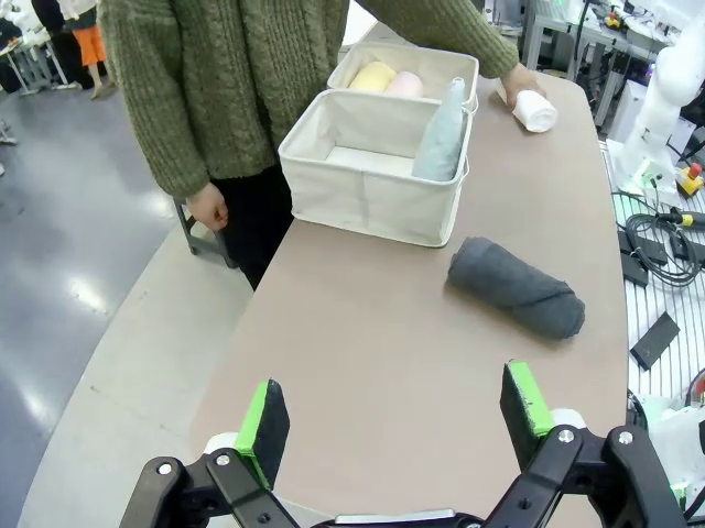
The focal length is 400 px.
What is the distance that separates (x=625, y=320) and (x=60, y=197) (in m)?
2.936

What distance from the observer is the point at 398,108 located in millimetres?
691

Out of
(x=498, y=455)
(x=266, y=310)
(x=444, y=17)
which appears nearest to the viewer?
(x=498, y=455)

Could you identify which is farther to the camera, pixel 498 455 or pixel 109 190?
pixel 109 190

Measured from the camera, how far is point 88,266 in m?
1.794

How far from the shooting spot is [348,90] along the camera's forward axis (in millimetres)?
693

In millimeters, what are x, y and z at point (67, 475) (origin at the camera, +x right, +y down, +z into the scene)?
(-1149, 844, 1171)

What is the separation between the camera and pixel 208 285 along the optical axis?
1678 millimetres

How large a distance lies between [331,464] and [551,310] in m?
0.354

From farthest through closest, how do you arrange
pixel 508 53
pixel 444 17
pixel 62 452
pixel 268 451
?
pixel 62 452 > pixel 508 53 > pixel 444 17 > pixel 268 451

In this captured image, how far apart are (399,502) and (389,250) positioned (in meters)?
0.382

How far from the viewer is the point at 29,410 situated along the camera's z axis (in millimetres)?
1329

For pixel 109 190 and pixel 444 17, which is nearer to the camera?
pixel 444 17

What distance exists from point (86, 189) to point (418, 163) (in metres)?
2.410

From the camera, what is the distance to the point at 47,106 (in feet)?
10.135

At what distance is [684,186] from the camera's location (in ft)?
2.865

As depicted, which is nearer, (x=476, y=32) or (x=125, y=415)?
(x=476, y=32)

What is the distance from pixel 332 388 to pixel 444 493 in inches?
7.98

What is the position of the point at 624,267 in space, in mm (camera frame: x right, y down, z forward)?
(613, -1, 751)

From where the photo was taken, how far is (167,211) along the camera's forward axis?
198.5cm

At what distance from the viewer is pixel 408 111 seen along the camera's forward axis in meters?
0.689

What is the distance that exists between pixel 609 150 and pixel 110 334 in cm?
204.1

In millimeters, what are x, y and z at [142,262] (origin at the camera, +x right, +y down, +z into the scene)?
(-1021, -29, 1786)
